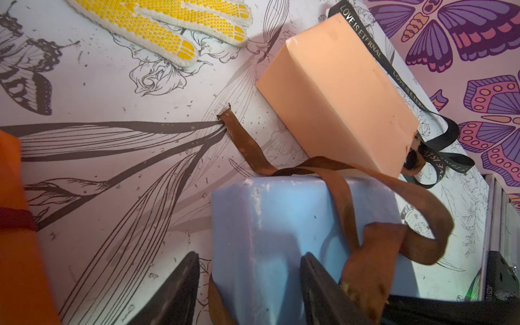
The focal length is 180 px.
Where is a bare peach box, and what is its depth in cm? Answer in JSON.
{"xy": [325, 86], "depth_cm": 17.3}
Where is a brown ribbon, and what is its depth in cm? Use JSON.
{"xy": [367, 274], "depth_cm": 8.9}
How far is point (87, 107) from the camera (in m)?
0.14
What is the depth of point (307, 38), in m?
0.18
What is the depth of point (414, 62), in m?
0.44
